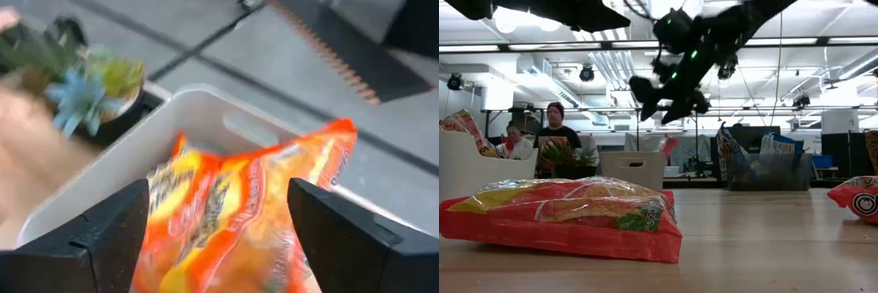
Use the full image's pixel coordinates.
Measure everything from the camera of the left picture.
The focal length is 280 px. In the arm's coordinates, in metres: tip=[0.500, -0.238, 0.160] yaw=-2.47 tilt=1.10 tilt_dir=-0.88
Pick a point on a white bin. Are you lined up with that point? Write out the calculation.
White bin: pixel (208, 101)
Spot straight below the gripper: (222, 239)
Gap right in the picture: about -0.004 m
Gap up in the picture: about 0.145 m
Picture right, in the arm's axes = (cos(yaw), sin(yaw)) = (cos(-2.47), sin(-2.47)) = (-0.783, -0.622)
Picture up, in the arm's axes = (-sin(yaw), cos(yaw)) = (0.622, -0.783)
Move = gap right * picture right + gap up * picture up = -0.004 * (-0.783, -0.622) + 0.145 * (0.622, -0.783) = (0.093, -0.111) m
Goal = tip + move = (0.500, -0.238) + (0.093, -0.111) = (0.593, -0.349) m
Length of the move = sqrt(0.093^2 + (-0.111)^2) = 0.145 m
Lined up (within 0.02 m)? 0.145 >= 0.02, so no
